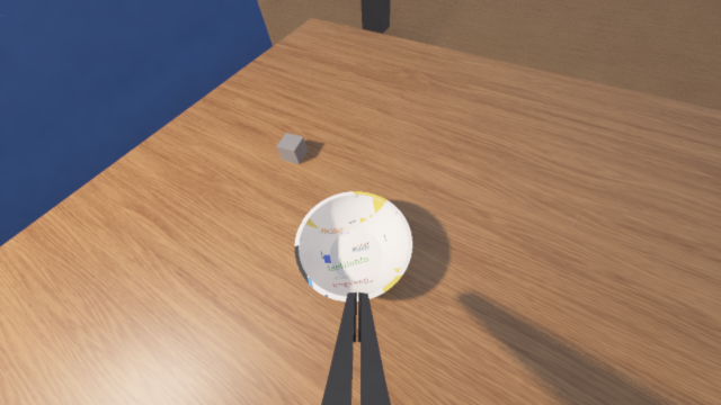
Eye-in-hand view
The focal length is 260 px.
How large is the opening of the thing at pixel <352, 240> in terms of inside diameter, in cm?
9.3
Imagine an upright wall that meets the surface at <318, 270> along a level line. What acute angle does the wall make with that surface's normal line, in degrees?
53
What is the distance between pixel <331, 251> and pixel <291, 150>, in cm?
13.2
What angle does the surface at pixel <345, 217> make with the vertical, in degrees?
40
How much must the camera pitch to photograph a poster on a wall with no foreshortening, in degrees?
58
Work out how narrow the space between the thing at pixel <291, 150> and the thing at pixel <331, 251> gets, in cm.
9.2
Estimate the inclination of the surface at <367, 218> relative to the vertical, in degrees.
41
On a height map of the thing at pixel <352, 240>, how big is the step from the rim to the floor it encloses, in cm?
3.2
